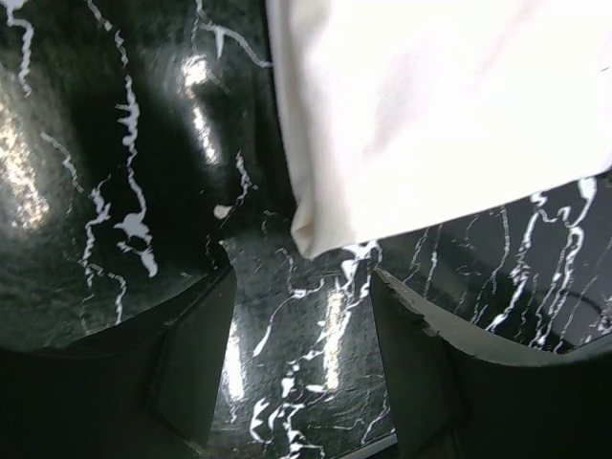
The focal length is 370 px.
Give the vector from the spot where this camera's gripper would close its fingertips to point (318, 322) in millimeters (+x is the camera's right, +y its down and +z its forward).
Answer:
(8, 26, 40)

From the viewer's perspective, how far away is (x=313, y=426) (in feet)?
0.746

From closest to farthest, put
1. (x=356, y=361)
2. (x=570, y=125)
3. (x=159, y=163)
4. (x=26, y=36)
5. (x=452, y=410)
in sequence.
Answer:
1. (x=452, y=410)
2. (x=26, y=36)
3. (x=159, y=163)
4. (x=570, y=125)
5. (x=356, y=361)

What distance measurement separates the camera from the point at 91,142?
113mm

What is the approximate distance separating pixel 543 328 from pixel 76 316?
32.7 centimetres

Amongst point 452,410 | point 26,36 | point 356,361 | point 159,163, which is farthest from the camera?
point 356,361

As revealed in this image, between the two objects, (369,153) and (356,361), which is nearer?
(369,153)

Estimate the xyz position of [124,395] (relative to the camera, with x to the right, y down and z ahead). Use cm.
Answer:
(-3.0, 2.7, 6.0)

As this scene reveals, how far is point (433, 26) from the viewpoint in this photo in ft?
0.396

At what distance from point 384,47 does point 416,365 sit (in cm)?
9.6

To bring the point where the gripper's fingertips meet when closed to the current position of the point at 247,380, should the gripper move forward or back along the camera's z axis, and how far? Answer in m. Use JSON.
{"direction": "forward", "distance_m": 0.037}

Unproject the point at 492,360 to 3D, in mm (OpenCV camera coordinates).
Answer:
(31, 22, 63)

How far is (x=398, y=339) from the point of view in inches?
4.45

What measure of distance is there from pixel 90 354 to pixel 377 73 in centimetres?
10.9

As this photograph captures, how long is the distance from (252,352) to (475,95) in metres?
0.145

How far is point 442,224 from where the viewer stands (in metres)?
0.195

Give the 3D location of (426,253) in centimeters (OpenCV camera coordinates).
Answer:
(6.4, 1.1, 20.0)

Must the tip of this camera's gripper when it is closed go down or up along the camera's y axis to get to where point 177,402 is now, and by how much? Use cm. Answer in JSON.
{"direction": "down", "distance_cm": 2.0}

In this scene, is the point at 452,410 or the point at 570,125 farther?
the point at 570,125

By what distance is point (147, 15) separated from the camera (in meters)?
0.105

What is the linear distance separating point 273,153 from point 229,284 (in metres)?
0.052

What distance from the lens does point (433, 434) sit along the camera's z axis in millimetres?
83

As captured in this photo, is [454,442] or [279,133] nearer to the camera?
[454,442]

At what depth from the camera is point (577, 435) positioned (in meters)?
0.045

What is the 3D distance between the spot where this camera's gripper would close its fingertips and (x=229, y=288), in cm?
2.9

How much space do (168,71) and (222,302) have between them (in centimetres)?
7.7

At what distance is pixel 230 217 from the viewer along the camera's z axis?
14.4cm
